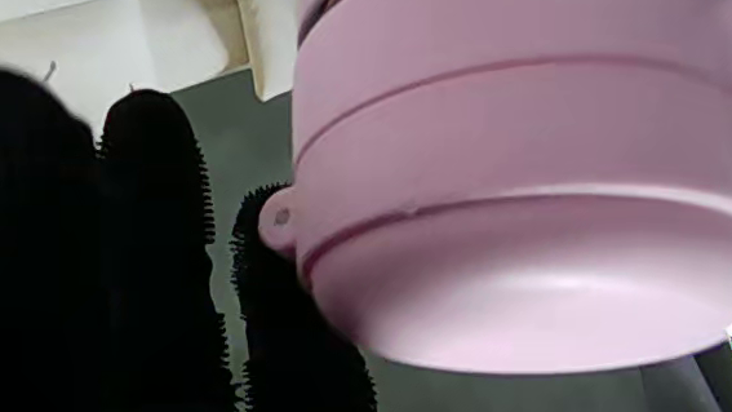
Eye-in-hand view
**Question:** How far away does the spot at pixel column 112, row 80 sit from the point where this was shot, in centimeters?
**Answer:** About 63.2 centimeters.

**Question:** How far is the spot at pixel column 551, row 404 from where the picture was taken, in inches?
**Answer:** About 42.4 inches.

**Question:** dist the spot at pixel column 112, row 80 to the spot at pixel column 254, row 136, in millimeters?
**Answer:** About 181 millimeters.

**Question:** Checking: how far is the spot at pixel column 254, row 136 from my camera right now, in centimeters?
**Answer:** About 76.4 centimeters.

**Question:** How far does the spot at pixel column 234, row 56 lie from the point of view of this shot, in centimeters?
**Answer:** About 74.0 centimeters.

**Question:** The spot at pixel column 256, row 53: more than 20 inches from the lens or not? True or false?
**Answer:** True.

